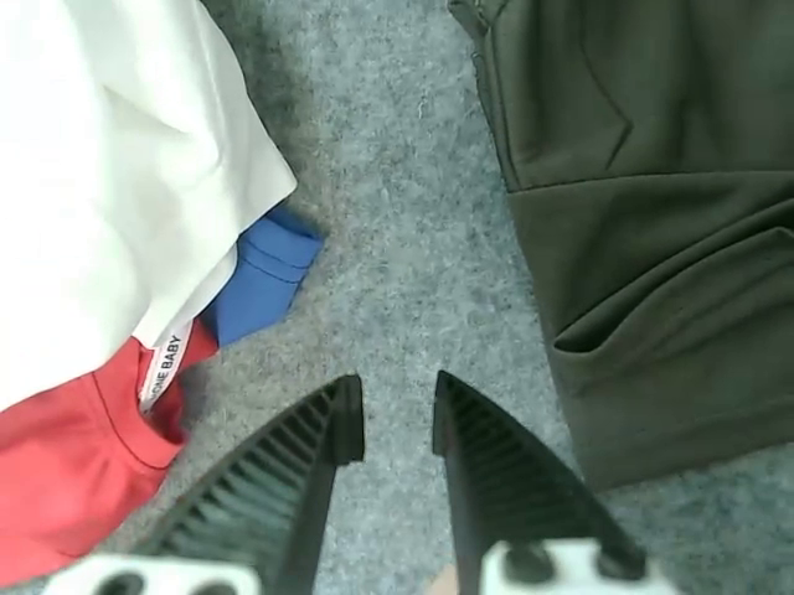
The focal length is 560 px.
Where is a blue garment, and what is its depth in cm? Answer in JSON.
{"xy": [267, 280], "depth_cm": 19.6}
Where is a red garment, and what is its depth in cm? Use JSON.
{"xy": [63, 484], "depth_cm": 19.8}
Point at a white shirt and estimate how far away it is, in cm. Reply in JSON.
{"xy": [101, 161], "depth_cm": 13.7}
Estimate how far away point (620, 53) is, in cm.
18.2
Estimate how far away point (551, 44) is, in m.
0.182
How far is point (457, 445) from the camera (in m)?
0.107
